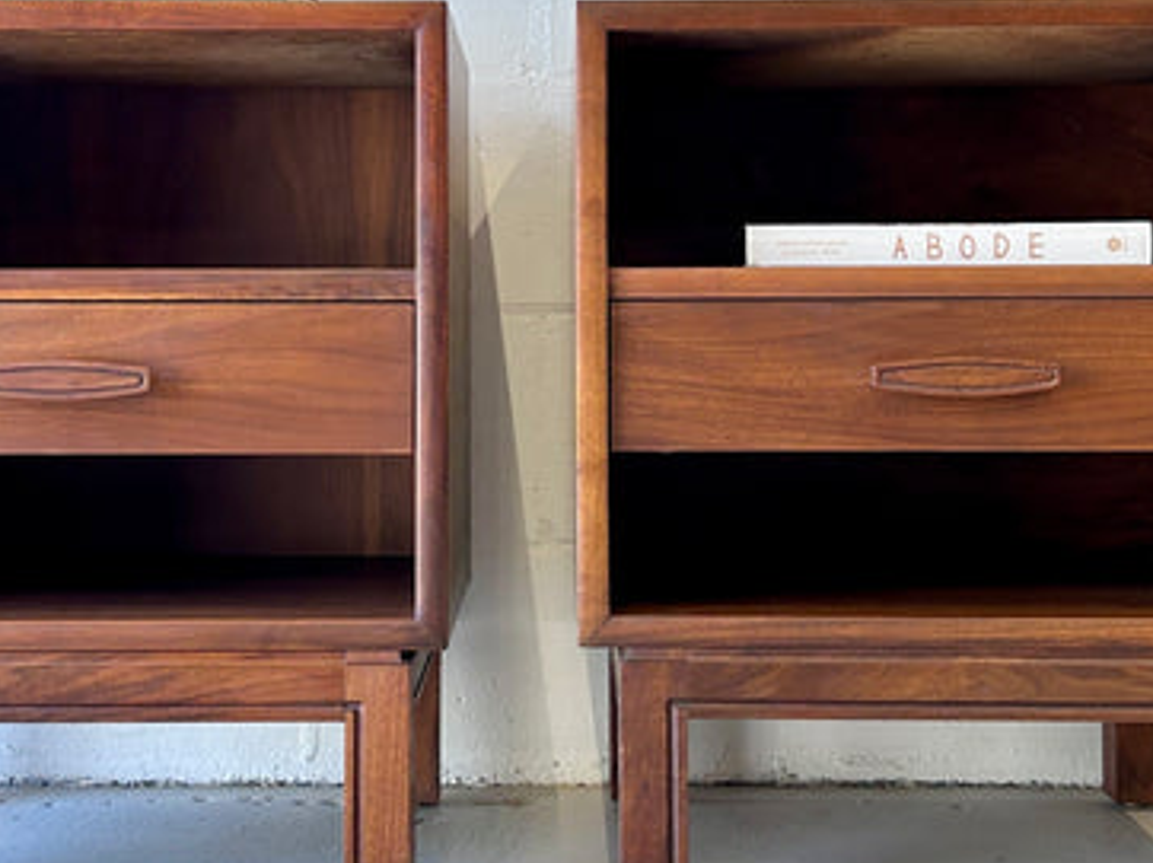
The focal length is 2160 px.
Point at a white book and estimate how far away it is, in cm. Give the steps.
Pixel: (953, 243)
Opposite edges: (746, 246), (1151, 240)
Apparent span = √((1151 - 746)² + (246 - 240)²) = 405 px
Actual span ≈ 26.7 cm
Distance = focal length × actual span / apparent span = 2160 × 26.7 / 405 = 142.4 cm
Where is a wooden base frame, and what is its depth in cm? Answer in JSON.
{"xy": [62, 695], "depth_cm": 140.9}
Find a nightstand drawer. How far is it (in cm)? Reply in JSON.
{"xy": [969, 377], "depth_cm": 140.1}
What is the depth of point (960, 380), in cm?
140.0
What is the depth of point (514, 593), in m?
1.778
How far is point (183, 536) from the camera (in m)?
1.730
